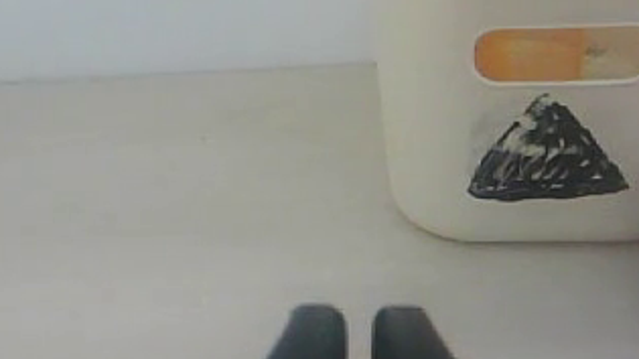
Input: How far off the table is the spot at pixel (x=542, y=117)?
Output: about 3.0in
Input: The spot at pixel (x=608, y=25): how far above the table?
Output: about 4.7in
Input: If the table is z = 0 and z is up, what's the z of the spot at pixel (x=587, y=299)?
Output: about 0.0in
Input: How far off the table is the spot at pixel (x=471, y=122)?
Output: about 2.9in
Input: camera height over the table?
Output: about 11.0in
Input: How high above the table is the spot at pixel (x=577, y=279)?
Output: about 0.0in
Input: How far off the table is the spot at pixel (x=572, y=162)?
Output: about 2.0in
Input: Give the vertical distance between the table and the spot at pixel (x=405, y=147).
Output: about 2.0in
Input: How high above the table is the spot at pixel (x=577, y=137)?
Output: about 2.6in
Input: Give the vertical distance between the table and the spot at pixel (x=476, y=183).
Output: about 1.6in
